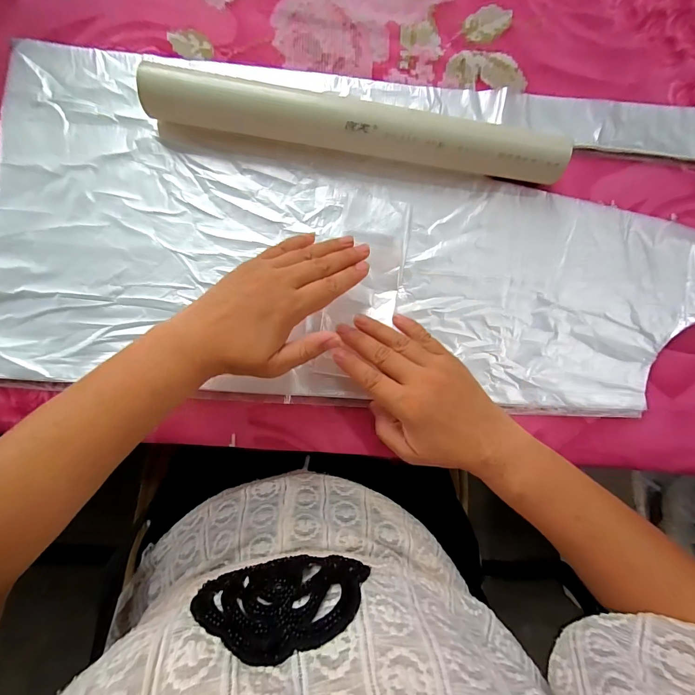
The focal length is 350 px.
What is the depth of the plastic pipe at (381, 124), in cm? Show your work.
Opposite edges: (136, 91), (568, 165)
True span ~ 37.3 cm
Apparent span = sqrt((568 - 136)**2 + (165 - 91)**2) = 438 px
Depth = focal length * true span / apparent span = 350 * 37.3 / 438 = 29.8 cm
